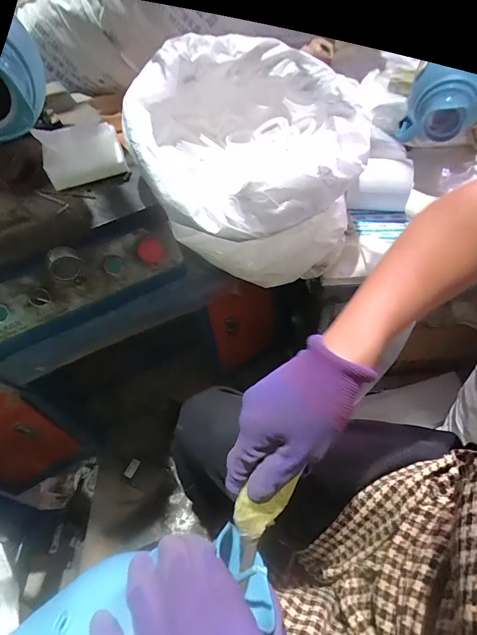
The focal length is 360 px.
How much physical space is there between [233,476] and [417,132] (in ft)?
2.499

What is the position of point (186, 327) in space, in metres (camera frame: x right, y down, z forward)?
(-0.122, 0.023, 0.849)

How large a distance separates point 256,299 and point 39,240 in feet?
1.278

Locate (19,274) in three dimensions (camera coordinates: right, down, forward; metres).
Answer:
(-0.324, -0.063, 0.530)

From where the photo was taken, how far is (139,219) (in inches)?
21.58

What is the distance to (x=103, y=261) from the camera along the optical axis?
574mm

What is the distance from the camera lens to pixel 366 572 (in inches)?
14.90

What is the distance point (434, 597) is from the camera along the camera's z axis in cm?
30.2

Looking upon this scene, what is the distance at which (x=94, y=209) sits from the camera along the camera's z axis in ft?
1.760

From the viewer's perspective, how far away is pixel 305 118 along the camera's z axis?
584 millimetres

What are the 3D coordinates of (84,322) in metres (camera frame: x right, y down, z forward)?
(-0.262, 0.008, 0.609)

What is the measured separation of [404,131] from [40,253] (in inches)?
27.83

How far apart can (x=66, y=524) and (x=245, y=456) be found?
89.0cm

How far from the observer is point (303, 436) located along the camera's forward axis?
26.5 cm

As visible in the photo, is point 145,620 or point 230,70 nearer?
point 145,620

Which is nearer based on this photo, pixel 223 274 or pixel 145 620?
pixel 145 620

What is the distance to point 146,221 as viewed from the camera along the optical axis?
0.555 metres

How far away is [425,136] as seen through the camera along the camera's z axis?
75.1 cm

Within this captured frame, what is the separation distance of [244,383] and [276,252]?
467 mm

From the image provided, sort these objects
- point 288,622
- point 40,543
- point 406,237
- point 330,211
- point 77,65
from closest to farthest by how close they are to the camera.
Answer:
1. point 406,237
2. point 288,622
3. point 330,211
4. point 40,543
5. point 77,65

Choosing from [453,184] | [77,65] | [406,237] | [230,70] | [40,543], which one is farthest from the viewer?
[77,65]

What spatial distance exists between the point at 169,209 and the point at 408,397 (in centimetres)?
79.4

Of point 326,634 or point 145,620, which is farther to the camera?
point 326,634
